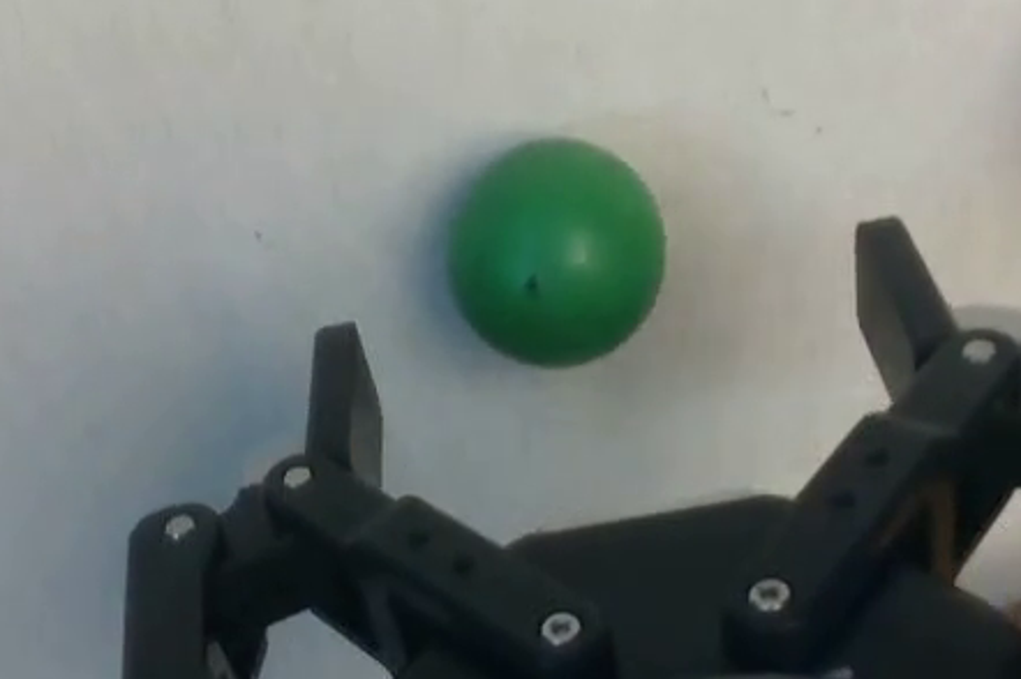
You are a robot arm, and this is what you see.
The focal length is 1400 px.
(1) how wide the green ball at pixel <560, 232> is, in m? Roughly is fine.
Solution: 0.04 m
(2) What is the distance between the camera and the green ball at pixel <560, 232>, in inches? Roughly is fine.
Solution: 10 in
